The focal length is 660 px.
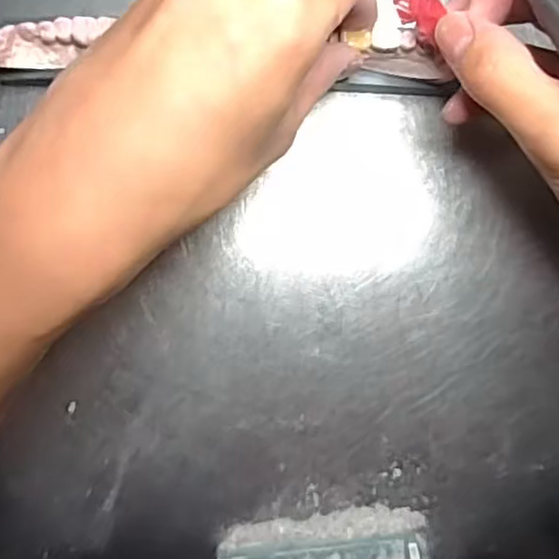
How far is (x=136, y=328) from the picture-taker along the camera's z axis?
0.264 metres

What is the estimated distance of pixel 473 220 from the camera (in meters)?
0.267

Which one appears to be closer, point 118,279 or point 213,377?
point 118,279

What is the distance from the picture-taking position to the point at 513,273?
26.9 cm

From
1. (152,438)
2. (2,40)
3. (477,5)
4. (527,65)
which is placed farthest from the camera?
(152,438)

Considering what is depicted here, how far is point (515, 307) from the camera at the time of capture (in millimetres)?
270

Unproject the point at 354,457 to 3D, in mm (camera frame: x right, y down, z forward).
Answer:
(30, 67, 269)

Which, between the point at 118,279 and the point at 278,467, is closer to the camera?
the point at 118,279

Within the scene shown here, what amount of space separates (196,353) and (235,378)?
0.018 meters

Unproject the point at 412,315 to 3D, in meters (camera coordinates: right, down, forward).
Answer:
(0.054, 0.013, 0.267)

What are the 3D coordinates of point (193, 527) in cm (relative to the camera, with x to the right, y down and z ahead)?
(-3.2, 9.1, 27.0)

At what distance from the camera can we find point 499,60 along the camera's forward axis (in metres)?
0.188

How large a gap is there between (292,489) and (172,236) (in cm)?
13.1

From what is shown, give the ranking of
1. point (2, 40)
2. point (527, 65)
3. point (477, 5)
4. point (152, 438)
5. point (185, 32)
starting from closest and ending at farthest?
point (185, 32), point (527, 65), point (477, 5), point (2, 40), point (152, 438)

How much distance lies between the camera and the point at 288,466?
269 mm

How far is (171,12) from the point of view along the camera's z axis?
163 mm

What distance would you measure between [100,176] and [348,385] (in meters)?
0.141

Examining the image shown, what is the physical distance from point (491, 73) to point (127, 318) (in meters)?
0.163

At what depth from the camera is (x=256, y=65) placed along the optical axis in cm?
16.4

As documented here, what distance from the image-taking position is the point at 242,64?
0.536 feet

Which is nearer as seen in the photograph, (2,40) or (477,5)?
(477,5)

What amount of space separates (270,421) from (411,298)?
0.073 metres

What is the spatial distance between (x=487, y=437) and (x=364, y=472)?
5.0 centimetres
